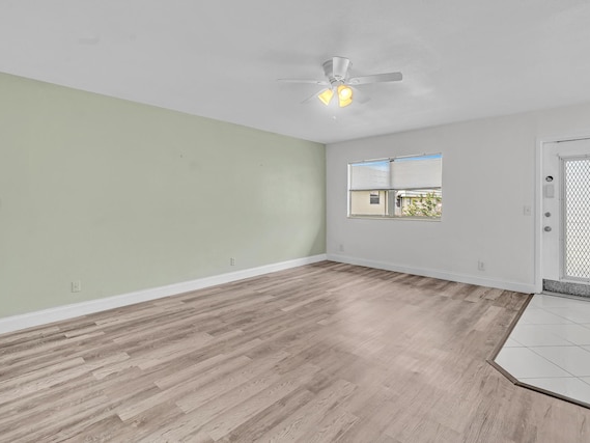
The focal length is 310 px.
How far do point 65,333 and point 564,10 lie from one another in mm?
4861

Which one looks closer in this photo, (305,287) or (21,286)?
(21,286)

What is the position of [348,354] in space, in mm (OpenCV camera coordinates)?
(458, 1120, 2614)

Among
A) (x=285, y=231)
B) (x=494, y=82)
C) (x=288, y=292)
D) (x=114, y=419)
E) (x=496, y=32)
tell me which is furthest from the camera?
(x=285, y=231)

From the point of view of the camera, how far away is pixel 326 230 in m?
6.86

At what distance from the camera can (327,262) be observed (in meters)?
6.55

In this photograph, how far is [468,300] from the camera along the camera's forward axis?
4.00 metres

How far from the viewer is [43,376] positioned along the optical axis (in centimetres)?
236

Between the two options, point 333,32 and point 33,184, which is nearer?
point 333,32

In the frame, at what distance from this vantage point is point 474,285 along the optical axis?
4.70m

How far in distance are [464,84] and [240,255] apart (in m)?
3.91

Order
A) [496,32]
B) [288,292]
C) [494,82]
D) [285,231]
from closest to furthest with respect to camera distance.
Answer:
[496,32] → [494,82] → [288,292] → [285,231]

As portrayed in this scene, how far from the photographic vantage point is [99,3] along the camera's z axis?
2.04 meters

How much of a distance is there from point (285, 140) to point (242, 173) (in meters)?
1.24

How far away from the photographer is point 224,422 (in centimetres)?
182

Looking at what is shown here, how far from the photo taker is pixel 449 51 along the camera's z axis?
8.43 feet

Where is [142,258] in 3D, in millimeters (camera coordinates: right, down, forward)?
(-1978, 486, 4100)

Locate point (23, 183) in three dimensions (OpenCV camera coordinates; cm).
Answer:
(-277, -39, 325)

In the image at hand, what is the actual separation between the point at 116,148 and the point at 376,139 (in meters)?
4.28

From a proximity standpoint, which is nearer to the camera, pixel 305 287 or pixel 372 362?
pixel 372 362

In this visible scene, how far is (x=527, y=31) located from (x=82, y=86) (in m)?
4.22

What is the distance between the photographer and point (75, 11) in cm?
213

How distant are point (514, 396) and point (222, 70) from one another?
3515 mm
